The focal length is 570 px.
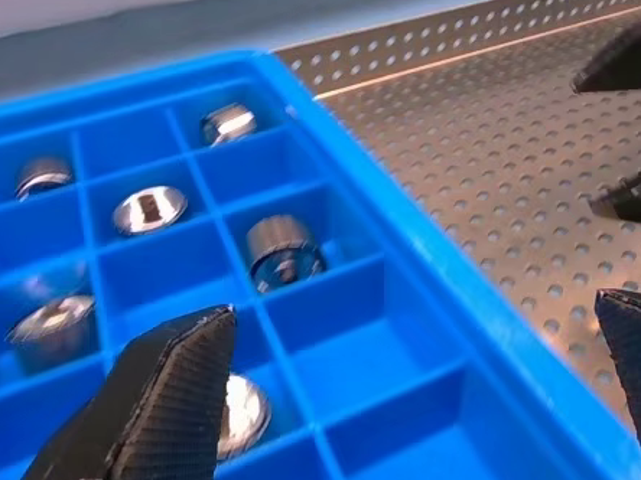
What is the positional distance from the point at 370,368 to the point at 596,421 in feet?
0.322

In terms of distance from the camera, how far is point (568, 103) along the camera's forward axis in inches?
14.92

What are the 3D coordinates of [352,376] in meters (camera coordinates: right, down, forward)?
(0.013, 0.053, 0.218)

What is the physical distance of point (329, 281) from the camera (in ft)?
0.703

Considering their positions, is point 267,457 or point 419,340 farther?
point 419,340

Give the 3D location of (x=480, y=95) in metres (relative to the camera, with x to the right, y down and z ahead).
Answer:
(0.115, -0.104, 0.401)

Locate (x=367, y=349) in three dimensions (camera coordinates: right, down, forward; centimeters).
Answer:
(1.9, 4.4, 22.6)

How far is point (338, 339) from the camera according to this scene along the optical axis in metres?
0.232

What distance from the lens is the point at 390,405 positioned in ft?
0.564

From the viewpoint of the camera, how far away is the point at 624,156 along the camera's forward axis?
324 millimetres

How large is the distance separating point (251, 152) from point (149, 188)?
0.054m

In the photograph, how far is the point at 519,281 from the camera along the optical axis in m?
0.256

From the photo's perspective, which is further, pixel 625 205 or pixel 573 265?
pixel 573 265

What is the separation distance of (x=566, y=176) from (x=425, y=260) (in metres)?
0.171

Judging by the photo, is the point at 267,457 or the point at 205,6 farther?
the point at 205,6

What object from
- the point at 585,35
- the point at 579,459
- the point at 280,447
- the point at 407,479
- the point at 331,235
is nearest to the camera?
the point at 579,459

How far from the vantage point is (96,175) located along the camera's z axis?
1.064ft

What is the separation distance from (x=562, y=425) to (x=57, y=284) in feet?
0.648

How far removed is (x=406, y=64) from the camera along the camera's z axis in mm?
441

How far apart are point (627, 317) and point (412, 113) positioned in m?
0.318

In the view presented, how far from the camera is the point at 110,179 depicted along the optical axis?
11.07 inches

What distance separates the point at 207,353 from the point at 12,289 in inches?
6.91

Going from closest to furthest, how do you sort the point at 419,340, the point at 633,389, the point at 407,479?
the point at 633,389 → the point at 407,479 → the point at 419,340
